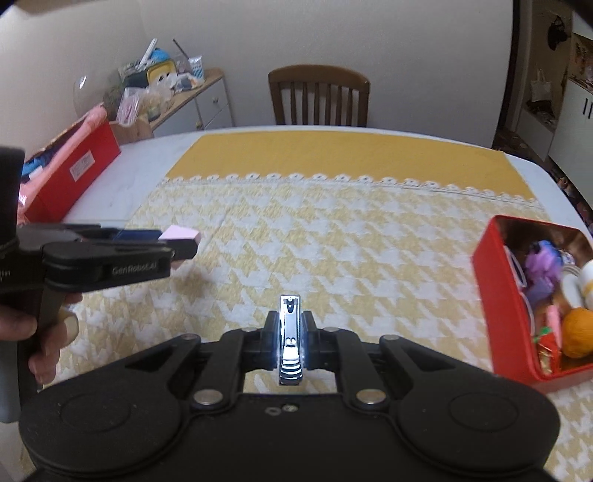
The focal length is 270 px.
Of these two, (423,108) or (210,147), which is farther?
(423,108)

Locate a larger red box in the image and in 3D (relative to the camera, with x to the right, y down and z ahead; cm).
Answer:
(70, 174), at (-48.5, -17.5, 44.6)

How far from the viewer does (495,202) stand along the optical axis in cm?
33.7

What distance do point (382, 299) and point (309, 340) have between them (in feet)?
0.60

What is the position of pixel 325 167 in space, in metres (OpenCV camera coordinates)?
(0.055, -0.136, 0.420)

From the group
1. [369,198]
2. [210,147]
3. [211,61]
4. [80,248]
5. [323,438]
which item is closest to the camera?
[323,438]

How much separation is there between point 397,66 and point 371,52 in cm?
12.2

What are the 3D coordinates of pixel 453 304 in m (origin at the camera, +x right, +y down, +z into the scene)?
(0.167, 0.052, 0.245)

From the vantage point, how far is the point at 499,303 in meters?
0.20

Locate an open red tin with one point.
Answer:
(493, 296)

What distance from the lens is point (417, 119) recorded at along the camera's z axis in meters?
1.04

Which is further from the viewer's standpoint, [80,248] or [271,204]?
[271,204]

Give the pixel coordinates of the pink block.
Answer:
(181, 234)

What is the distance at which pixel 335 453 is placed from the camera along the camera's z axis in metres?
0.04

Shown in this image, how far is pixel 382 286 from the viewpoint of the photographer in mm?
270

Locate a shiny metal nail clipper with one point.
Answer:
(290, 337)

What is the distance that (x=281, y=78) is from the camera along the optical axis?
0.97 meters

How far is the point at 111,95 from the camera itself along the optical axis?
67.5 cm

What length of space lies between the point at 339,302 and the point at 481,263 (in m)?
0.17

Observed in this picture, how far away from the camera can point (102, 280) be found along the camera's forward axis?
12.5cm

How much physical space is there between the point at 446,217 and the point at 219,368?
35.3 centimetres
